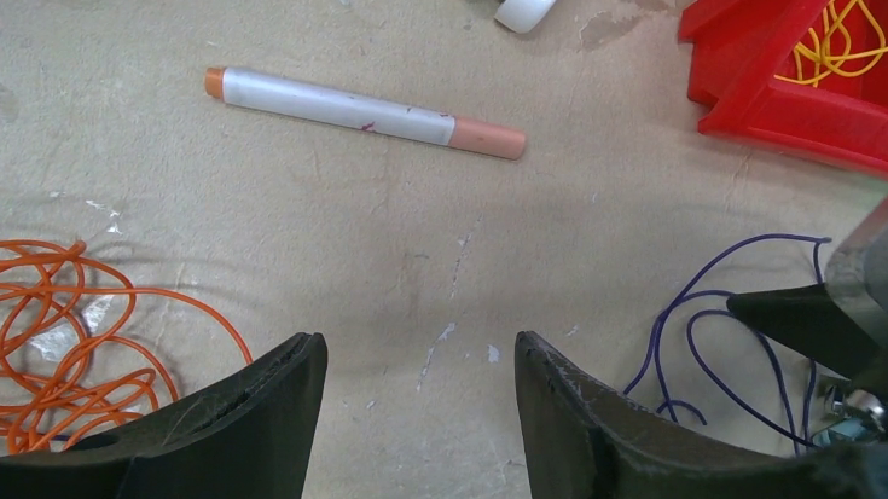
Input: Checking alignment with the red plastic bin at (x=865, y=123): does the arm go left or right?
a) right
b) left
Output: a
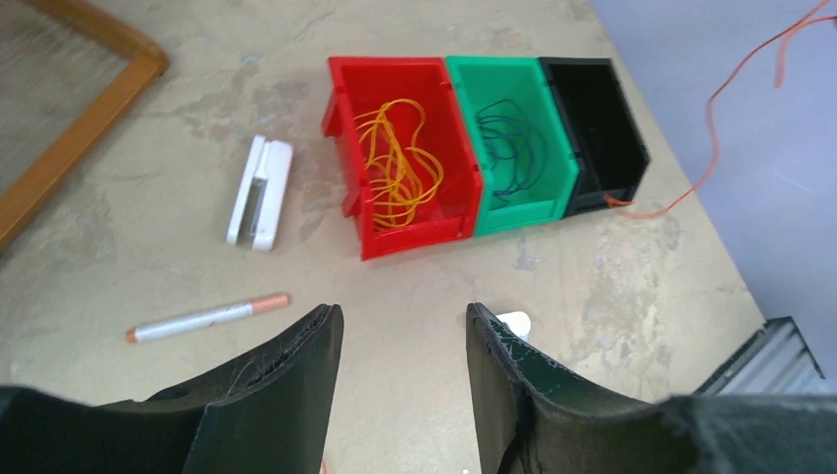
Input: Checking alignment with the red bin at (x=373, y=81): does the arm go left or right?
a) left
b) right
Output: a
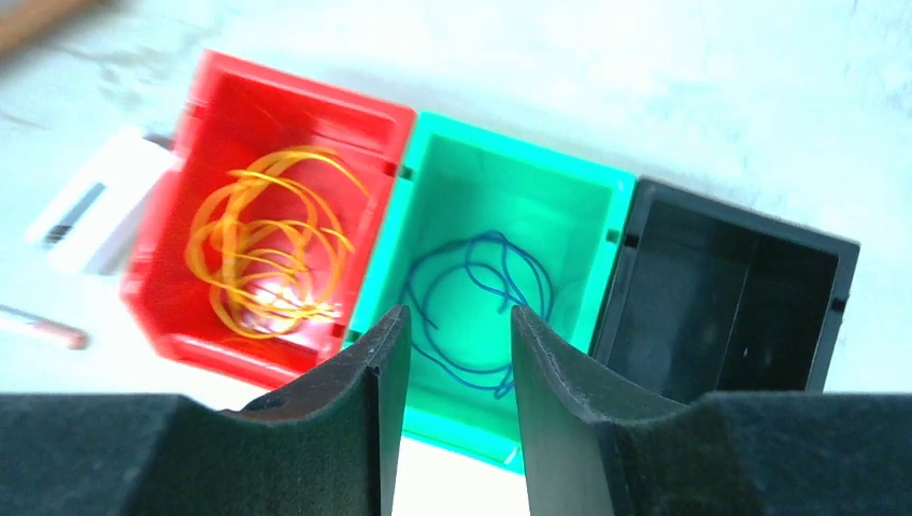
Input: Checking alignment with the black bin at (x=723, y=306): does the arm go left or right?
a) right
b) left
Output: a
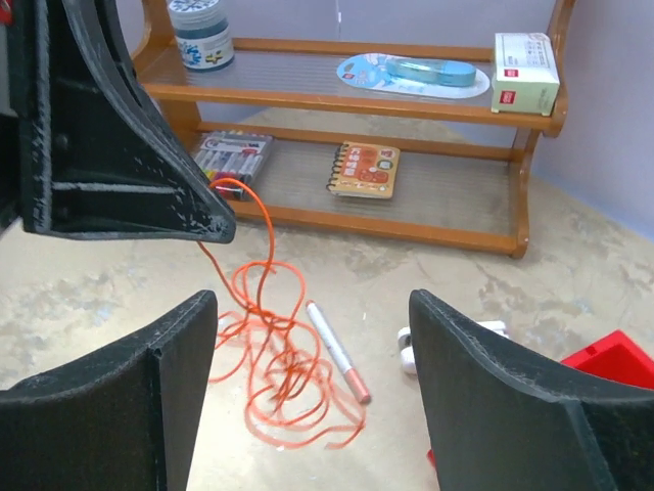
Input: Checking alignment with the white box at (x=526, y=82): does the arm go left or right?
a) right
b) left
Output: a
